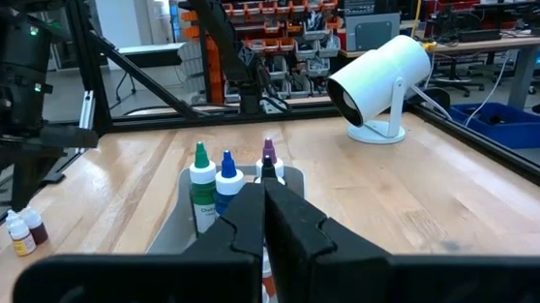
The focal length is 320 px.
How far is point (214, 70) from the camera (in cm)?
255.2
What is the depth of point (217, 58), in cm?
251.2
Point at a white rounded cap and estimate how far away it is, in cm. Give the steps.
Location: (228, 186)
Opposite edges: (216, 184), (244, 181)
Span in the image = sqrt((244 - 216)**2 + (184 - 181)**2) = 28 px
Real span ~ 2.6 cm
Distance = focal length * real span / span in the image = 320 * 2.6 / 28 = 29.7 cm
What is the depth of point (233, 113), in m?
0.752
